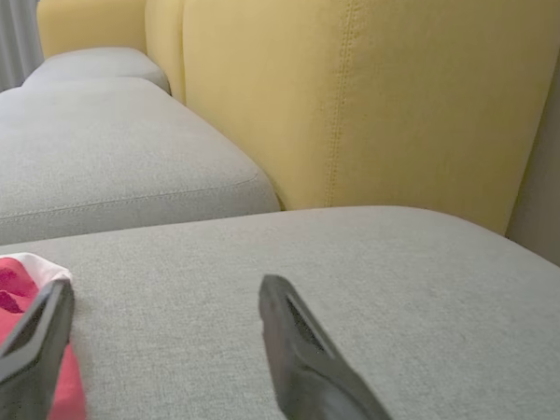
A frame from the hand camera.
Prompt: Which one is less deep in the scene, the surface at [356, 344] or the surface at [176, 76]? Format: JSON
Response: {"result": "surface at [356, 344]"}

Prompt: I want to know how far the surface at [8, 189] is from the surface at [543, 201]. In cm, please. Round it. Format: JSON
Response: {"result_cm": 74}

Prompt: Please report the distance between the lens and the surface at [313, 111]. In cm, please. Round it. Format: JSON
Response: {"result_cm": 65}

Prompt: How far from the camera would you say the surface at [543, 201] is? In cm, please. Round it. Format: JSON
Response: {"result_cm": 74}

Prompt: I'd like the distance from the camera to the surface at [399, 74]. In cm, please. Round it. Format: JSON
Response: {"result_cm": 60}

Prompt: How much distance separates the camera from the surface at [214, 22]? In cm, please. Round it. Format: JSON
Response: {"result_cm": 111}

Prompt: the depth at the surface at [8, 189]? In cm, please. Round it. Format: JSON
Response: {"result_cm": 57}

